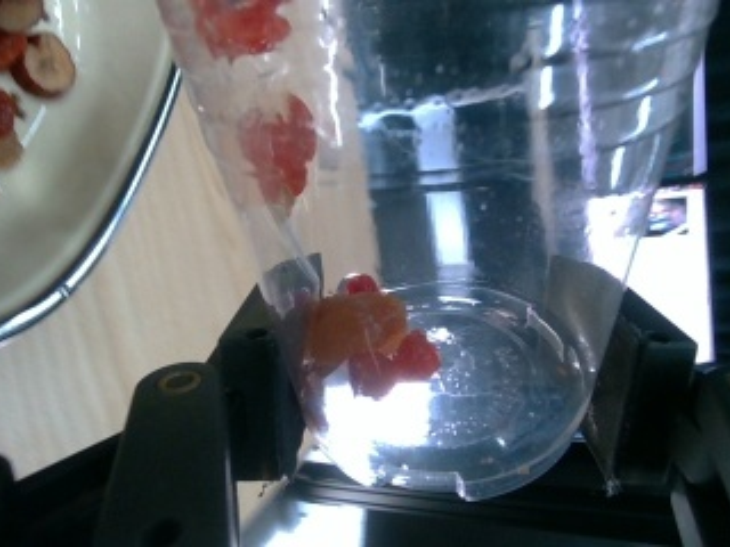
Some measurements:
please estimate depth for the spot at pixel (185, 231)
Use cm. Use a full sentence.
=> From where the picture was taken, the spot at pixel (185, 231) is about 31.2 centimeters away.
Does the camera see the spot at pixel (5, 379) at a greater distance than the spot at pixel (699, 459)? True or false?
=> True.
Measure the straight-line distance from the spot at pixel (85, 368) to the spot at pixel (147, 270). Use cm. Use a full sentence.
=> The distance separating the spot at pixel (85, 368) and the spot at pixel (147, 270) is roughly 6.2 centimeters.
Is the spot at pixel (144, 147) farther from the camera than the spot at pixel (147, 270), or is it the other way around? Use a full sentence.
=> Of the two, the spot at pixel (144, 147) and the spot at pixel (147, 270), the farther is the spot at pixel (147, 270).
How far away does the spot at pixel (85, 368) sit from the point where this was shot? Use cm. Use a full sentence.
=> The image puts the spot at pixel (85, 368) at a depth of 24.7 centimeters.
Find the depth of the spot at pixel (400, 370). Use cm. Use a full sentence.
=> From the look of it, the spot at pixel (400, 370) is 7.3 centimeters from the camera.
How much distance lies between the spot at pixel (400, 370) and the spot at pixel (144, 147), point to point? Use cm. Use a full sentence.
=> In the real scene, the spot at pixel (400, 370) and the spot at pixel (144, 147) are separated by 9.4 centimeters, point to point.
